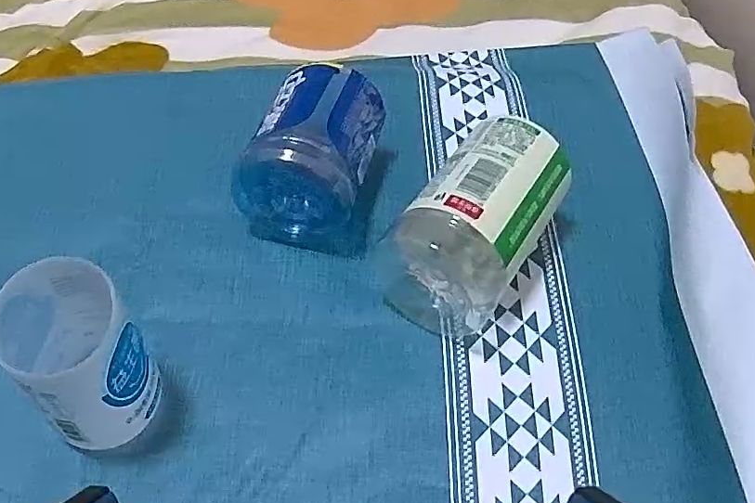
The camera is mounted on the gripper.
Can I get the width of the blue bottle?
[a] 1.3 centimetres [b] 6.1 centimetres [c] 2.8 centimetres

[b] 6.1 centimetres

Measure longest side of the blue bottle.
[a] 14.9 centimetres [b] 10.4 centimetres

[b] 10.4 centimetres

